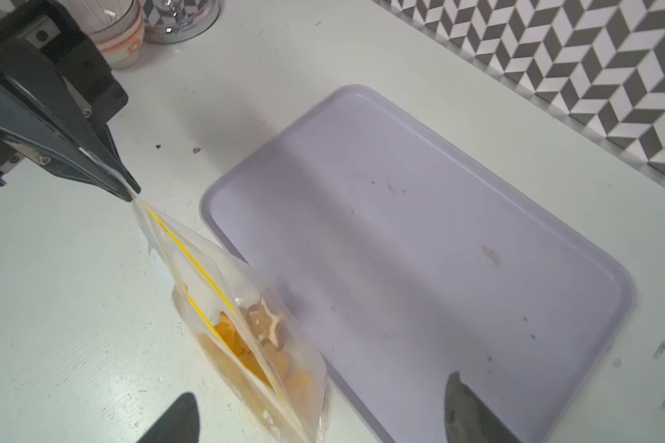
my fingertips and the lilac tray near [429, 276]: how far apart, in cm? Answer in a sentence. I estimate 28.1 cm.
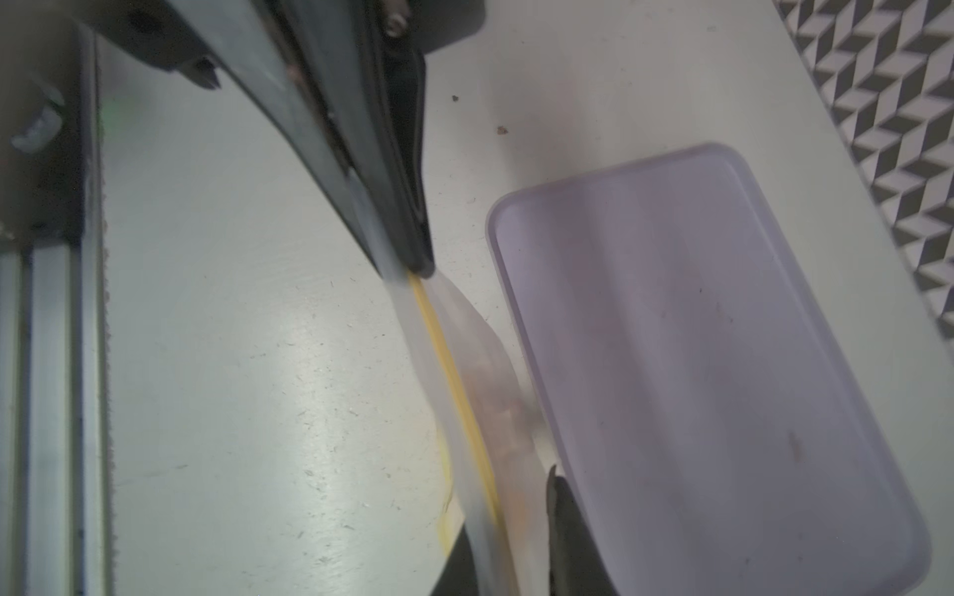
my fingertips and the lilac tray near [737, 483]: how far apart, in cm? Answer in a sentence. I estimate 28.5 cm.
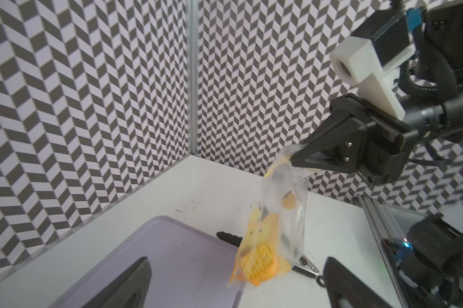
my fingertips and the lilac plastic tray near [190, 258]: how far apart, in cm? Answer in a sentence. I estimate 32.5 cm.
